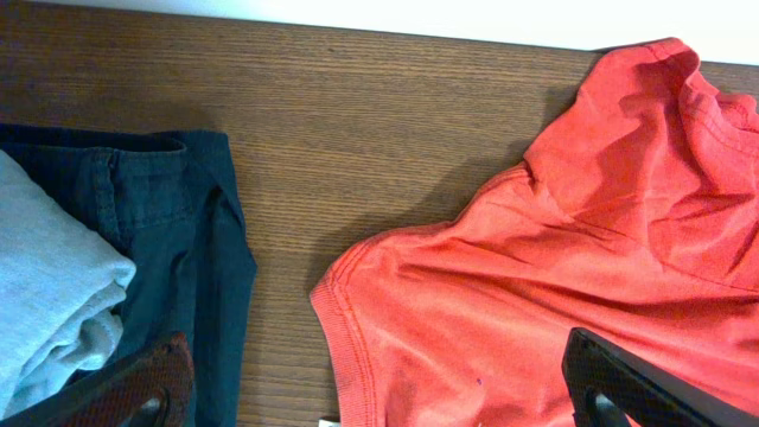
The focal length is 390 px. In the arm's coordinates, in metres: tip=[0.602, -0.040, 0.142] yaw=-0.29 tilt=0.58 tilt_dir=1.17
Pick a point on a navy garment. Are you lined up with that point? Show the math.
Navy garment: pixel (146, 185)
Spot straight below the gripper: (362, 297)
Error right in the picture ≈ -0.108 m
Error up in the picture ≈ 0.058 m
Picture right, in the arm's axes = (cos(yaw), sin(yaw)) = (cos(-0.29), sin(-0.29)) = (0.958, -0.286)
Picture up, in the arm's axes = (-sin(yaw), cos(yaw)) = (0.286, 0.958)
Move = error right * picture right + error up * picture up = -0.108 * (0.958, -0.286) + 0.058 * (0.286, 0.958) = (-0.087, 0.086) m
New position = tip + move = (0.602, -0.040) + (-0.087, 0.086) = (0.515, 0.046) m
Length of the move = sqrt((-0.087)^2 + 0.086^2) = 0.122 m
Lined up (within 0.02 m)? 0.122 >= 0.02, so no
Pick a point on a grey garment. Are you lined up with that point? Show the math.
Grey garment: pixel (67, 274)
Spot straight below the gripper: (362, 297)
Error right in the picture ≈ -0.124 m
Error up in the picture ≈ 0.015 m
Picture right, in the arm's axes = (cos(yaw), sin(yaw)) = (cos(-0.29), sin(-0.29)) = (0.958, -0.286)
Picture up, in the arm's axes = (-sin(yaw), cos(yaw)) = (0.286, 0.958)
Move = error right * picture right + error up * picture up = -0.124 * (0.958, -0.286) + 0.015 * (0.286, 0.958) = (-0.115, 0.050) m
New position = tip + move = (0.602, -0.040) + (-0.115, 0.050) = (0.487, 0.010) m
Length of the move = sqrt((-0.115)^2 + 0.050^2) = 0.125 m
Lined up (within 0.02 m)? 0.125 >= 0.02, so no
